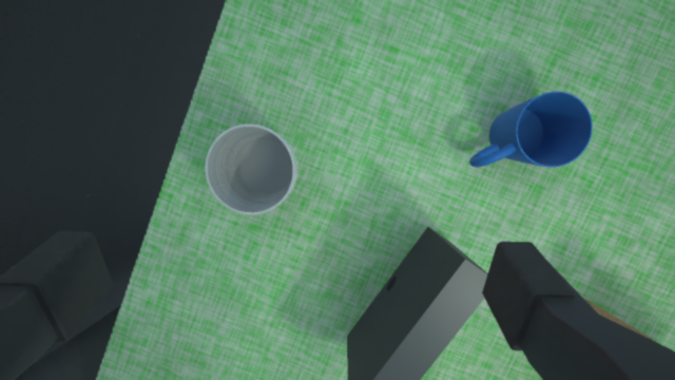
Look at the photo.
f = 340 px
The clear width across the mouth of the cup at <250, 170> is 3.4 inches.
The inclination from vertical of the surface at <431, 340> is 90 deg.
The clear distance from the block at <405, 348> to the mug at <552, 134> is 3.3 inches.
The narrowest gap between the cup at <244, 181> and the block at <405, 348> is 6.2 inches.
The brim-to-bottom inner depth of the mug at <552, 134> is 2.7 inches.
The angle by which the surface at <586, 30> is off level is 0 deg.
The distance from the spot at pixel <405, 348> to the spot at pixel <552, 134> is 11.2 inches.
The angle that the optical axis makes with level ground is 84 deg.
